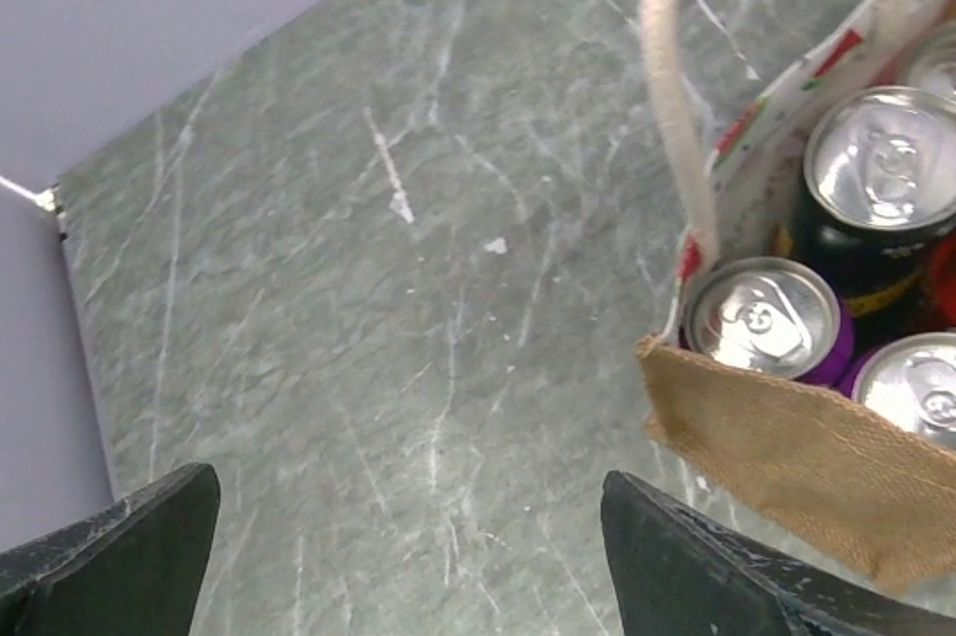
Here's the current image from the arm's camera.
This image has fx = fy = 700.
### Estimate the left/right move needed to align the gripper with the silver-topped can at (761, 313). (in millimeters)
I'd say 133 millimeters to the right.

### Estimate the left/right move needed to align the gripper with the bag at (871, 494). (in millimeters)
I'd say 170 millimeters to the right.

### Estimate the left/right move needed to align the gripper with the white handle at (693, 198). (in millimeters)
I'd say 92 millimeters to the right.

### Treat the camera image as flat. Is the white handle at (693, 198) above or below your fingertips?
In the camera image, the white handle at (693, 198) is above the fingertips.

